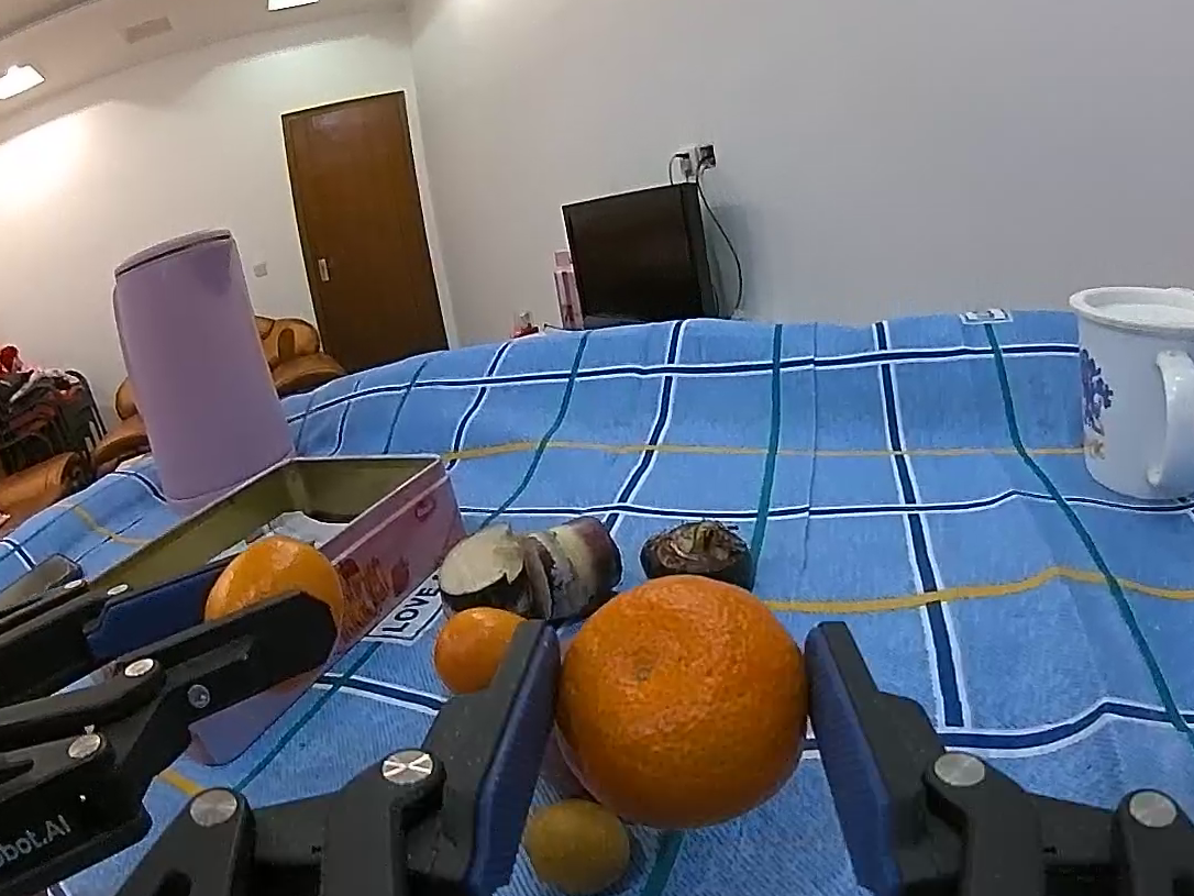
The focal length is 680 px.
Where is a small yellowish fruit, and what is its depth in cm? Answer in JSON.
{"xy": [577, 845], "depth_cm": 14.9}
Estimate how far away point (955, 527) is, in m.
0.29
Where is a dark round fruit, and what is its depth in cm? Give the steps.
Pixel: (698, 554)
Endpoints: (642, 545), (754, 558)
Apparent size = √((754 − 642)² + (558 − 545)²) = 113 px
True size ≈ 4.7 cm
Distance = focal length × true size / apparent size = 680 × 4.7 / 113 = 28.3 cm
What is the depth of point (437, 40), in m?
3.34
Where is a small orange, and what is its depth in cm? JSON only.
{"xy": [478, 648], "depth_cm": 22.2}
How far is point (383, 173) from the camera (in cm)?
395.1
